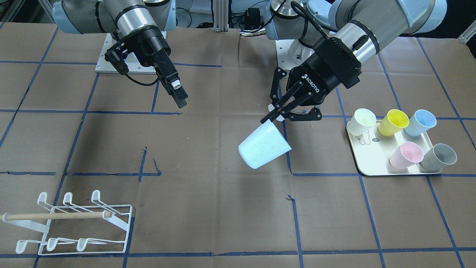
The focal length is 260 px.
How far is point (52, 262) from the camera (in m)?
0.704
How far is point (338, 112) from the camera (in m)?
1.001
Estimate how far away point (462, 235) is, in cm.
79.7
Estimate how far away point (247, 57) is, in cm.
111.3
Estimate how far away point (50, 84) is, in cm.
100.2
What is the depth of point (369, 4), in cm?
43.8
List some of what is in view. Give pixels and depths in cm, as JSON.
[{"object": "grey plastic cup", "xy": [435, 159], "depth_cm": 84.8}, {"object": "aluminium frame post", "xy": [220, 8], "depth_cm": 109.2}, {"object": "pink plastic cup", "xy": [408, 153], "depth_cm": 87.8}, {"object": "white wire cup rack", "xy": [99, 227], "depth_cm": 75.0}]
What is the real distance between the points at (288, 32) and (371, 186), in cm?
61.3
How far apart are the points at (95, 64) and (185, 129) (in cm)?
49.4
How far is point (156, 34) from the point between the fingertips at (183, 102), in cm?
15.4
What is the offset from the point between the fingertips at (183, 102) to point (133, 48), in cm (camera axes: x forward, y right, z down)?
-2.8, -10.2, -11.3
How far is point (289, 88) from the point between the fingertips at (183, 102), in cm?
24.9
